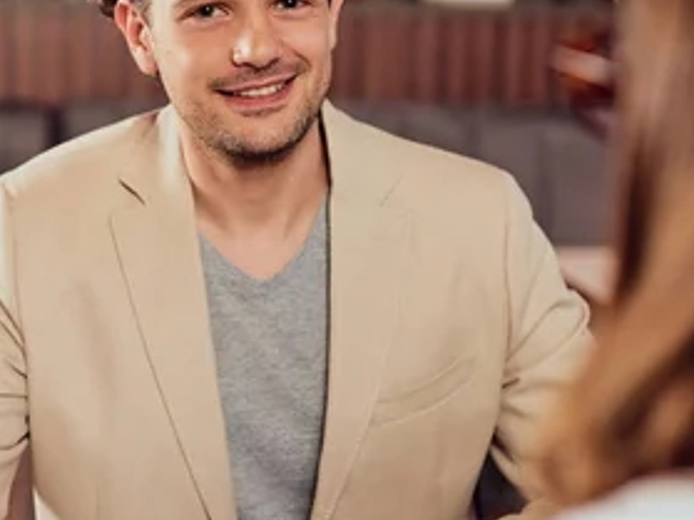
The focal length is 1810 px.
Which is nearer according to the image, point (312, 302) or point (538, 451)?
point (538, 451)

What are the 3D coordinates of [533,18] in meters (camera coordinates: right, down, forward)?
(0.54, -0.70, 5.32)

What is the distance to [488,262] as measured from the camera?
1.88 metres

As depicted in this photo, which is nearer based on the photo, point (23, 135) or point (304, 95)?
point (304, 95)

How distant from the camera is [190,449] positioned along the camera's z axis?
1.77m

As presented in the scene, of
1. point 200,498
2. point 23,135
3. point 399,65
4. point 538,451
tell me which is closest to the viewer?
point 538,451

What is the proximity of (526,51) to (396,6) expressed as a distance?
15.9 inches

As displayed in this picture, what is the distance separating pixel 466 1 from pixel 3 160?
1627 millimetres

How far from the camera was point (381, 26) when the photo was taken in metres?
5.27

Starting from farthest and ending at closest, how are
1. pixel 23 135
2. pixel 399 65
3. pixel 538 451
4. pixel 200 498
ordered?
1. pixel 399 65
2. pixel 23 135
3. pixel 200 498
4. pixel 538 451

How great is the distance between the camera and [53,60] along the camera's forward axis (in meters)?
5.17

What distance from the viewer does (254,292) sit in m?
1.87

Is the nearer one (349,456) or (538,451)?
(538,451)

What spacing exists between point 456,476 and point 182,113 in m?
0.47

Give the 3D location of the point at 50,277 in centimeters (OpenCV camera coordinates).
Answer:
(-30, 2, 180)

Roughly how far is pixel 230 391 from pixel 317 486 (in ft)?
0.44

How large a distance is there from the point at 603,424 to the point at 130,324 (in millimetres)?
1096

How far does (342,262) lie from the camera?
6.06ft

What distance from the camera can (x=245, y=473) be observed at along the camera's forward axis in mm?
1827

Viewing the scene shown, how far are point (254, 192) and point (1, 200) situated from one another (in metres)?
0.26

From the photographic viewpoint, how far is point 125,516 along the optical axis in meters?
1.79

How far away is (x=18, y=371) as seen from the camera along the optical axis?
1.79 m

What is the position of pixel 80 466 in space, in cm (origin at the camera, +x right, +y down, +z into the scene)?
(-26, 21, 178)
